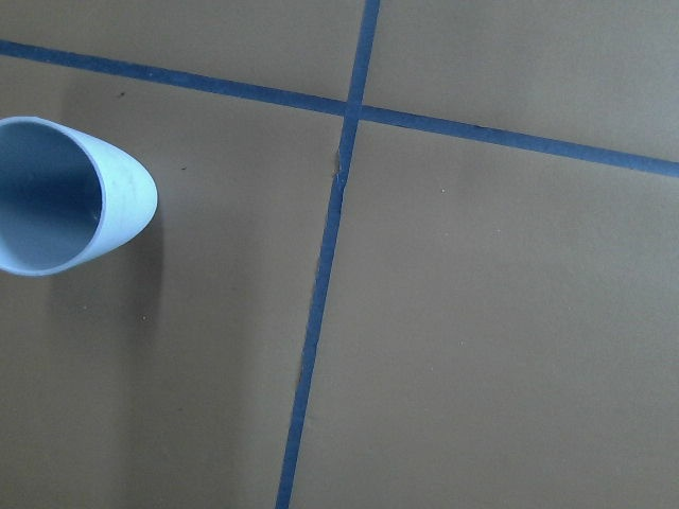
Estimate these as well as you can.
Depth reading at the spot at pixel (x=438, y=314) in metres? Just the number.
0.358

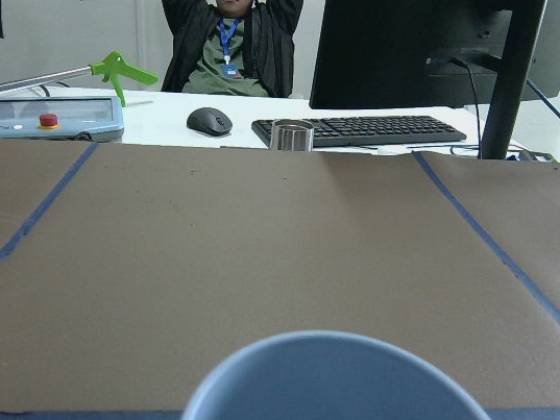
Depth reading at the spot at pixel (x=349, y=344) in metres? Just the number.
0.145

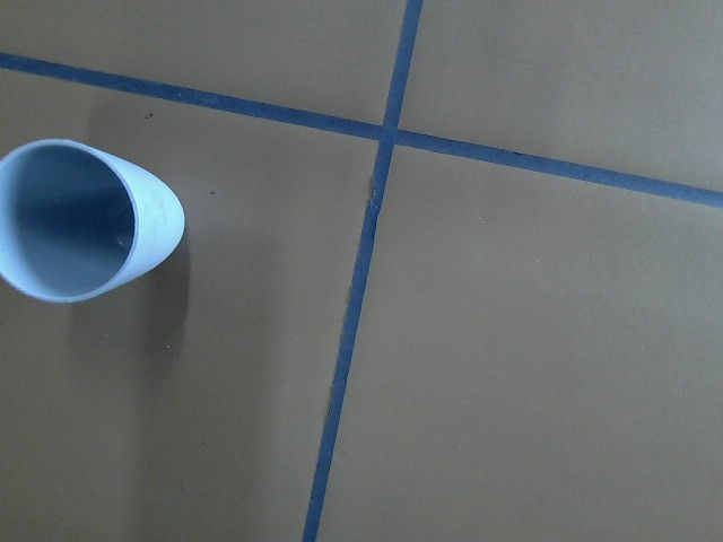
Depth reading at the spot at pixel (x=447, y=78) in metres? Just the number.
0.347

